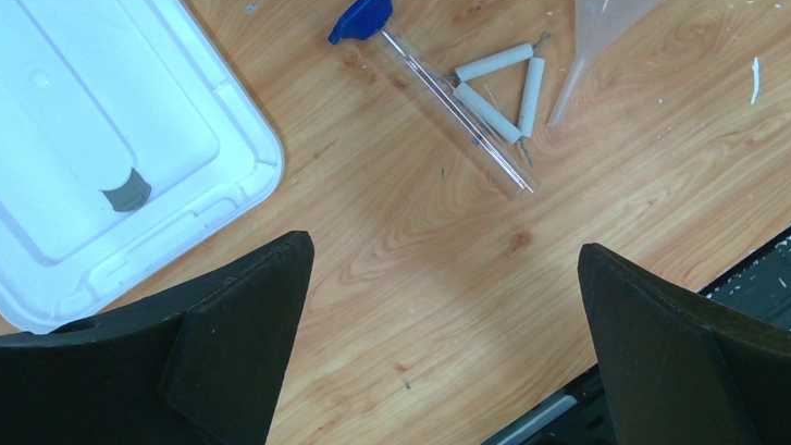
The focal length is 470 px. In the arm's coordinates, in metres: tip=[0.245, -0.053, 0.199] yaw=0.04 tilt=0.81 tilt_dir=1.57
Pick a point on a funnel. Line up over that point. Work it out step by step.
Funnel: pixel (607, 4)
Spot straight below the gripper: (435, 196)
Offset right in the image ≈ 0.120 m
Offset up in the image ≈ 0.137 m
Image right, in the arm's axes = (cos(yaw), sin(yaw)) = (cos(0.04), sin(0.04)) = (0.999, 0.040)
Image up, in the arm's axes = (-sin(yaw), cos(yaw)) = (-0.040, 0.999)
Move = offset right · image right + offset up · image up = 0.120 · (0.999, 0.040) + 0.137 · (-0.040, 0.999) = (0.114, 0.142) m
Target = tip + move = (0.245, -0.053) + (0.114, 0.142) = (0.359, 0.089) m
Distance to move = √(0.114² + 0.142²) = 0.182 m
Lined up to begin with (within 0.02 m)? 0.182 ≥ 0.02, so no
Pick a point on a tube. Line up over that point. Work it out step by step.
Tube: pixel (454, 102)
Spot straight below the gripper: (435, 196)
Offset right in the image ≈ 0.012 m
Offset up in the image ≈ 0.066 m
Image right, in the arm's axes = (cos(yaw), sin(yaw)) = (cos(0.04), sin(0.04)) = (0.999, 0.040)
Image up, in the arm's axes = (-sin(yaw), cos(yaw)) = (-0.040, 0.999)
Move = offset right · image right + offset up · image up = 0.012 · (0.999, 0.040) + 0.066 · (-0.040, 0.999) = (0.009, 0.066) m
Target = tip + move = (0.245, -0.053) + (0.009, 0.066) = (0.254, 0.013) m
Distance to move = √(0.009² + 0.066²) = 0.067 m
Lined up to begin with (within 0.02 m)? 0.067 ≥ 0.02, so no
